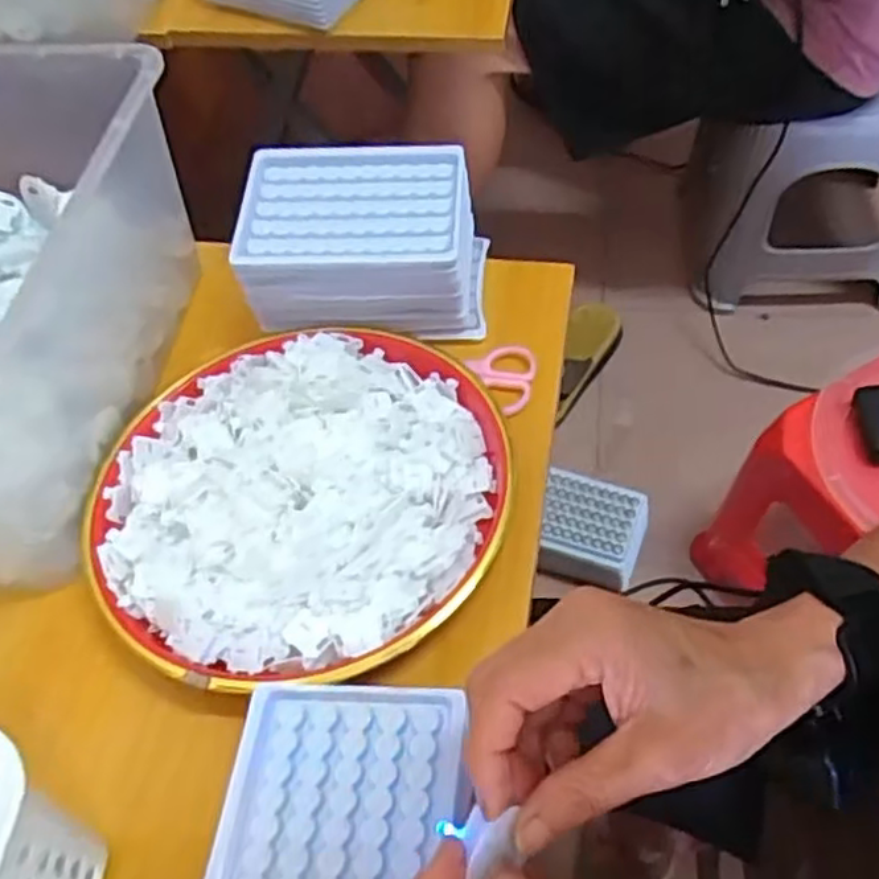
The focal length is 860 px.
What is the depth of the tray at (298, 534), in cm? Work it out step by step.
Edge pixels: (87, 510), (508, 510)
Real size: about 22.5 cm
Apparent size = 508 - 87 = 421 px
Distance = focal length * real size / apparent size = 860 * 22.5 / 421 = 46.0 cm
